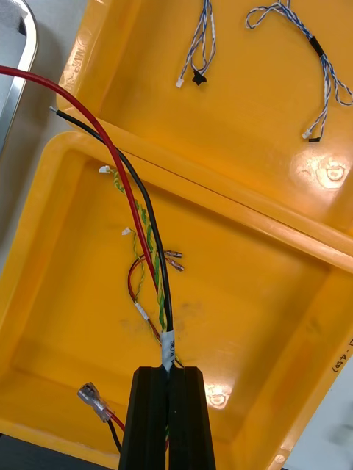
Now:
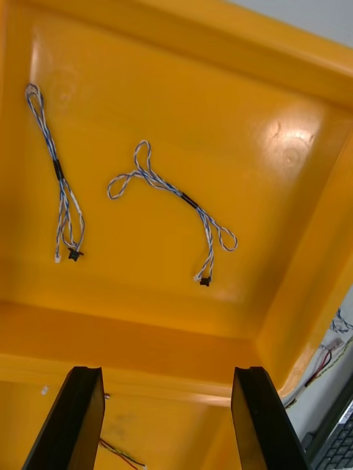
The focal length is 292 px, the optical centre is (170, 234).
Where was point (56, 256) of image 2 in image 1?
[181, 77]
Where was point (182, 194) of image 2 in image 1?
[311, 37]
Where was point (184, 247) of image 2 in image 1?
[301, 98]
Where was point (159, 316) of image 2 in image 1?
[259, 175]
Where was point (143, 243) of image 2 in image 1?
[264, 84]
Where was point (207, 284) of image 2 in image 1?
[317, 141]
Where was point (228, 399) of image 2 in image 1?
[338, 249]
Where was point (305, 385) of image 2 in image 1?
out of view
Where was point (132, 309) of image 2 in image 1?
[234, 160]
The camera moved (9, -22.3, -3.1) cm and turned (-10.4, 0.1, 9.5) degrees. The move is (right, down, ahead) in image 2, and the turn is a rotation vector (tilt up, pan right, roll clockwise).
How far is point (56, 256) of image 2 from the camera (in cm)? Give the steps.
Same point in image 1: (181, 77)
Lens distortion: small
Without the rotation = (181, 77) rotated by (10.4, -0.1, -9.5) degrees = (148, 1)
Disparity in y = 1 - 256 = -255 px
Pixels from centre = 1 - 234 = -233 px
Depth = (focal length * move down - pixels from centre * move ahead) / disparity = (292 * (-22.3) - (-233) * (-3.1)) / (-255) = (-6511.6 - 722.3) / (-255) = -7233.9 / (-255) = 28.4 cm
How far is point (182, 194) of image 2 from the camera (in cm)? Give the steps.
Same point in image 1: (311, 37)
Lens distortion: too large to triangulate
Depth by eye ≈ 27.0 cm
